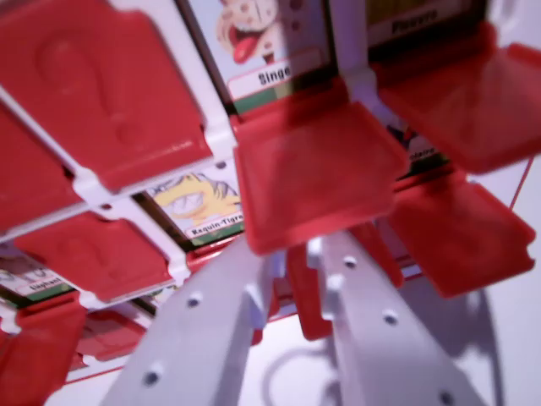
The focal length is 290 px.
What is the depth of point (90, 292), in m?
0.094
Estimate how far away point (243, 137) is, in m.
0.063
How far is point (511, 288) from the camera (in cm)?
13.0
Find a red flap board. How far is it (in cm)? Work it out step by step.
Location: (89, 63)
Opposite edges: (35, 120), (166, 51)
Size in the image = √((166 - 35)² + (120 - 51)²) = 148 px
Physical size ≈ 2.7 cm
Depth = focal length × physical size / size in the image = 290 × 2.7 / 148 = 5.3 cm
